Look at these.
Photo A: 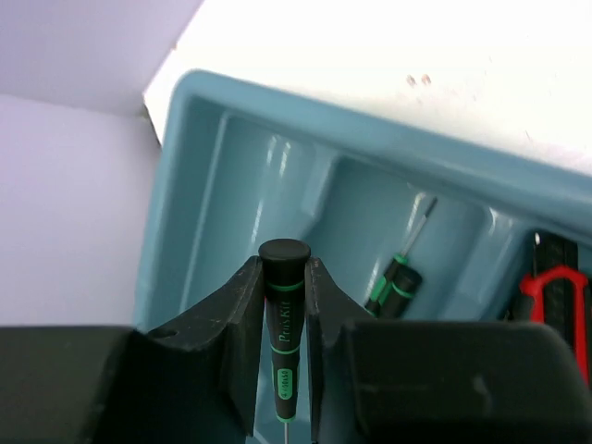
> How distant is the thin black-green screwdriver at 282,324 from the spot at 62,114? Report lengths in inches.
18
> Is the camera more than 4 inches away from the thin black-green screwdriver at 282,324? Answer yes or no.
yes
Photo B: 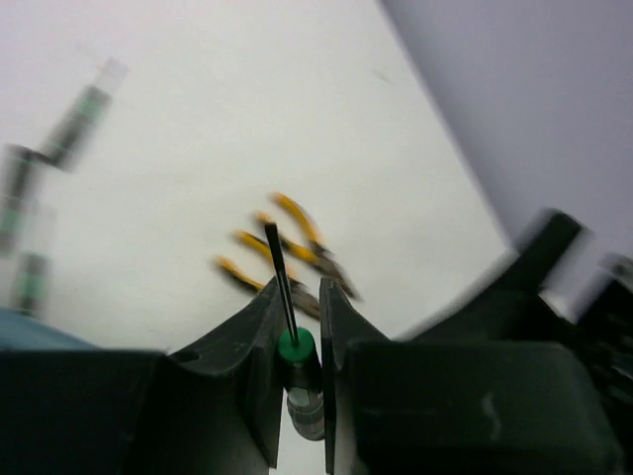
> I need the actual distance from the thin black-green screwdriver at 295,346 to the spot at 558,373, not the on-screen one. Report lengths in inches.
3
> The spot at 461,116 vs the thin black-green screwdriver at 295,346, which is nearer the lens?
thin black-green screwdriver at 295,346
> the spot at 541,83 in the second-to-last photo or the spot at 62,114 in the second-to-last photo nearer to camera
spot at 541,83 in the second-to-last photo
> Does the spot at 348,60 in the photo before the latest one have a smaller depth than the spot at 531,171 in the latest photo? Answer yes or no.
yes
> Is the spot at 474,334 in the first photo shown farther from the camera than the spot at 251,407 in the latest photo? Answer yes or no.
no
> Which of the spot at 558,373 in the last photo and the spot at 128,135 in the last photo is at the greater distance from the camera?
spot at 128,135 in the last photo
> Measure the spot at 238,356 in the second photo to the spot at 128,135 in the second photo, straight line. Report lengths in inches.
16
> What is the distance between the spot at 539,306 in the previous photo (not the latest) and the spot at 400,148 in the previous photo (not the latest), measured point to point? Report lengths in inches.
4
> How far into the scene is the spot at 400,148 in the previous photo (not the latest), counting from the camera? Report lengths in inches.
7
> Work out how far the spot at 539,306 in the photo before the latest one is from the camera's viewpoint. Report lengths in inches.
7
